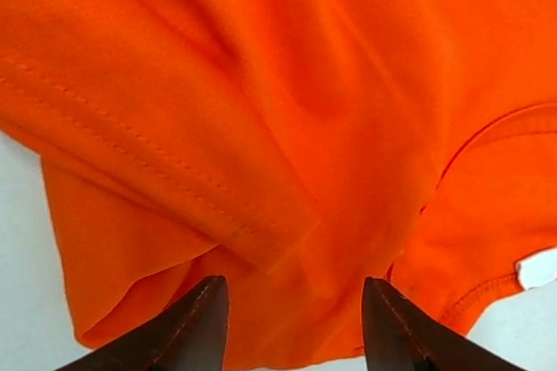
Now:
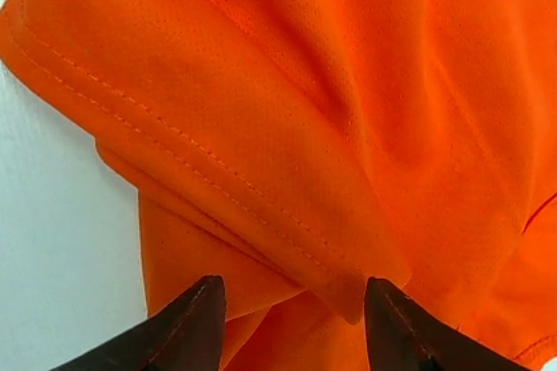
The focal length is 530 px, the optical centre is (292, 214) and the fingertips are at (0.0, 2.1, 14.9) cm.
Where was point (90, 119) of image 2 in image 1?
out of view
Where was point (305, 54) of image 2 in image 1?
[191, 5]
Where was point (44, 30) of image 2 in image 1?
out of view
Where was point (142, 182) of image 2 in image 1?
[41, 147]
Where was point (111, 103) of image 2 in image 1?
out of view
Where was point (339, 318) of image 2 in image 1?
[260, 272]
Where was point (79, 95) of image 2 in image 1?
out of view
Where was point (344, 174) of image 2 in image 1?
[244, 126]
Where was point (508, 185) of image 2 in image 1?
[421, 130]
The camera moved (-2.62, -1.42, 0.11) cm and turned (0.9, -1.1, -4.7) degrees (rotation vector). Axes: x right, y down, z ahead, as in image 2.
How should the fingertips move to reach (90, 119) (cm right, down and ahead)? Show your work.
Same point in image 1: out of view, so can't triangulate
Depth ~ 14.1 cm
Right of the camera = (x - centre x) * depth / focal length = (90 - 292) * 14.1 / 530 = -5.4 cm
Down from the camera = (y - centre y) * depth / focal length = (119 - 214) * 14.1 / 530 = -2.5 cm
Offset = (right, down, depth) - fingertips = (-5.4, -2.5, 14.1) - (0.0, 2.1, 14.9) = (-5.4, -4.6, -0.8) cm
Would the fingertips close on that exact spot? no
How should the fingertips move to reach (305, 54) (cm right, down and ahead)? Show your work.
Same point in image 1: (191, 5)
Lens distortion: small
Corrected for the turn = (191, 5) rotated by (-0.9, 1.1, 4.7) degrees = (219, 8)
Shift in x = 219 - 305 = -86 px
Pixels from centre = 219 - 292 = -73 px
Depth = (focal length * move right - pixels from centre * move ahead) / shift = (530 * (-2.62) - (-73) * 0.11) / (-86) = (-1388.6 - (-8.03)) / (-86) = -1380.57 / (-86) = 16.1 cm
Right of the camera = (x - centre x) * depth / focal length = (305 - 292) * 16.1 / 530 = 0.4 cm
Down from the camera = (y - centre y) * depth / focal length = (54 - 214) * 16.1 / 530 = -4.9 cm
Offset = (right, down, depth) - fingertips = (0.4, -4.9, 16.1) - (0.0, 2.1, 14.9) = (0.4, -7.0, 1.2) cm
Would the fingertips close on that exact spot? no
